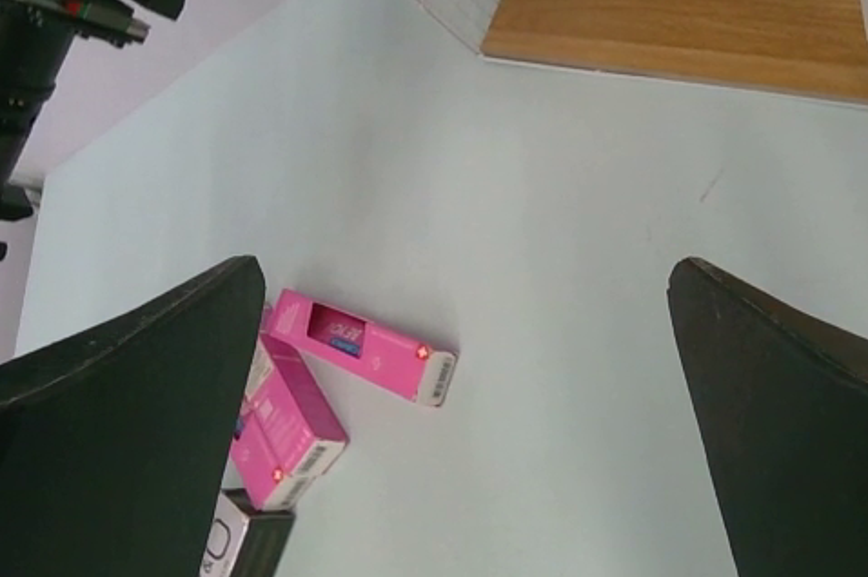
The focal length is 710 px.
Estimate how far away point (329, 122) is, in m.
0.645
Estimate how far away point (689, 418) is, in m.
0.381
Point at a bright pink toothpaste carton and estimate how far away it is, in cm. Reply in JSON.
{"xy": [374, 352], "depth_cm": 48.3}
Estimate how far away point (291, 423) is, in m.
0.504
